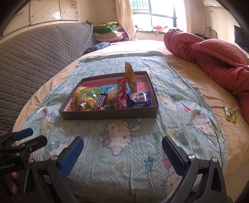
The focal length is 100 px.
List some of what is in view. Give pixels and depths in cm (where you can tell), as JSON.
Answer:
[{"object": "red packet", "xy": [122, 92], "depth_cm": 26.3}, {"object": "rolled red quilt", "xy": [210, 54]}, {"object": "upright yellow packet", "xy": [130, 76], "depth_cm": 27.5}, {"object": "grey quilted headboard", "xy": [31, 54]}, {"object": "loose green-yellow snack", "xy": [229, 112]}, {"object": "dark shallow box", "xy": [109, 114], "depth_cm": 24.7}]

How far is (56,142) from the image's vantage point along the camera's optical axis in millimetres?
206

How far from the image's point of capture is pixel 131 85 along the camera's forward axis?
0.982ft

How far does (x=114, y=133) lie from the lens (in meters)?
0.22

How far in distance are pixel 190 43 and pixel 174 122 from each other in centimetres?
72.9

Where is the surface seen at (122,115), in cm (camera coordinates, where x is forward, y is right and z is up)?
(24.7, -0.2, -1.6)

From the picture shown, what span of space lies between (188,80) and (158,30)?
279.8cm

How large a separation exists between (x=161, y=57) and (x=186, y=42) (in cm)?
27.4

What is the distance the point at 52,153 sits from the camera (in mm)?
180

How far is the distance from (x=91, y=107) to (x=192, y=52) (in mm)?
790

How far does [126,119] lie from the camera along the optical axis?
25.2 cm

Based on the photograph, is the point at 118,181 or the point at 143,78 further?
the point at 143,78

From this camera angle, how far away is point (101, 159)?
176 millimetres

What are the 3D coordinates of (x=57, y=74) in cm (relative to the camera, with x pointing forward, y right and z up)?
(63.7, -56.4, 30.1)

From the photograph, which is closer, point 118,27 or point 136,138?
point 136,138

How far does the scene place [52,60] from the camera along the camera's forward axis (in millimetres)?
612

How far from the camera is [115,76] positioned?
40.7cm

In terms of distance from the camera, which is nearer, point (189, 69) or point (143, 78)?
point (143, 78)
